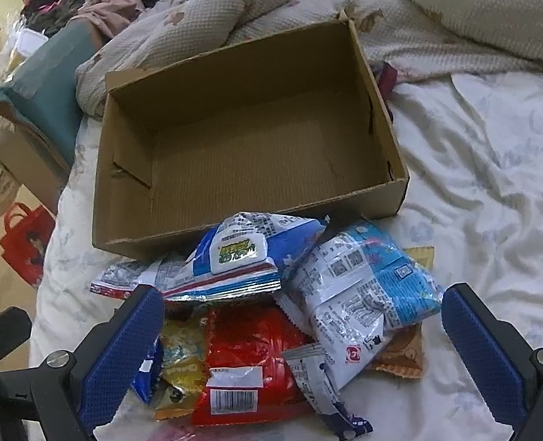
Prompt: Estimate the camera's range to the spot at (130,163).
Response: 36.8 cm

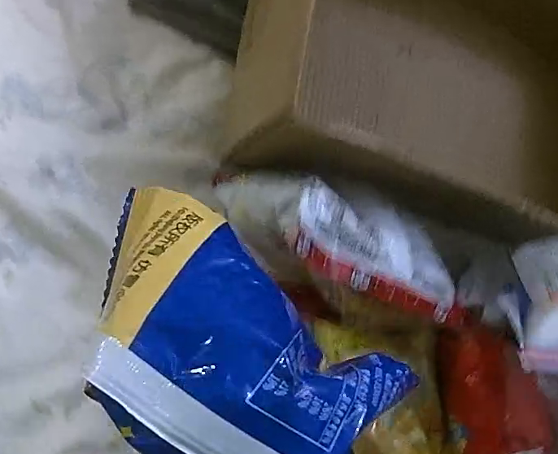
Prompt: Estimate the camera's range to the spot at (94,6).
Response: 28.2 cm

